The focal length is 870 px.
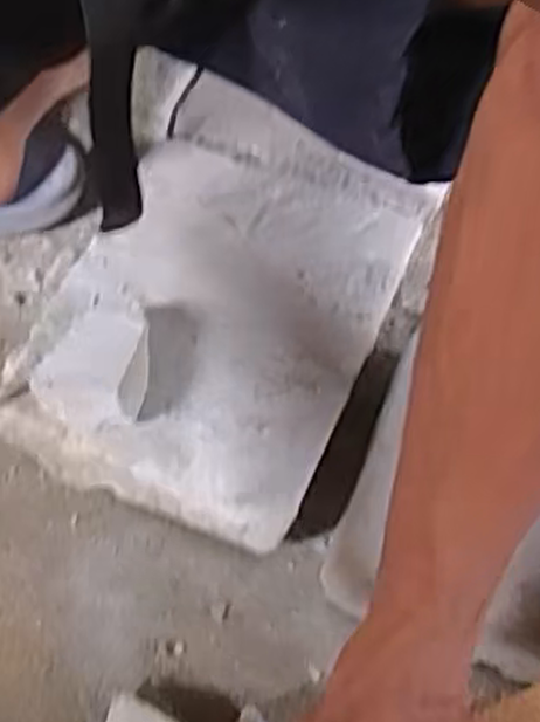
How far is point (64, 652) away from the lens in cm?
53.2

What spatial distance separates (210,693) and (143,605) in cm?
7.2

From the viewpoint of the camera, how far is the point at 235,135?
2.258 ft

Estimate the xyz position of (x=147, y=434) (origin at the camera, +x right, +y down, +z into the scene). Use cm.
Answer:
(-7.6, 4.5, 53.1)

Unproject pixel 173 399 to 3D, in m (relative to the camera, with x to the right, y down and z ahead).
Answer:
(-0.061, 0.025, 0.545)

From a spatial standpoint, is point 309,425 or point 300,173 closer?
point 309,425

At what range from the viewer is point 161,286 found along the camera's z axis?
586mm

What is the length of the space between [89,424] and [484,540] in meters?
0.27

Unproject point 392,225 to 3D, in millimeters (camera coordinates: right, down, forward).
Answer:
(80, -89, 642)

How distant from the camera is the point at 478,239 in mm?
292

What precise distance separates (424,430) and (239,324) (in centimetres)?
27.9

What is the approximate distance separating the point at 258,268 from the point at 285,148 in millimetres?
119

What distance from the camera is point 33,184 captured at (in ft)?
2.25

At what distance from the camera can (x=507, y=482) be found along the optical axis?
302mm

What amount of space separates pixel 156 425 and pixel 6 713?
20.7 cm

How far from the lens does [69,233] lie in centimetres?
69.7

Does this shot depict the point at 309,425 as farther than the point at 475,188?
Yes

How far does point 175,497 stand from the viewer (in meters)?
0.52

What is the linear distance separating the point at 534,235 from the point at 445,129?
6.77 inches

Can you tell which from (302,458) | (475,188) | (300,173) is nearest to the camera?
(475,188)

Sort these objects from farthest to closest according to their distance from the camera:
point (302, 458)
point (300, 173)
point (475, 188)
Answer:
point (300, 173) > point (302, 458) > point (475, 188)

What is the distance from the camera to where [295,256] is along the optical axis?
0.62 metres

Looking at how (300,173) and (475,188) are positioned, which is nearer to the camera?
(475,188)
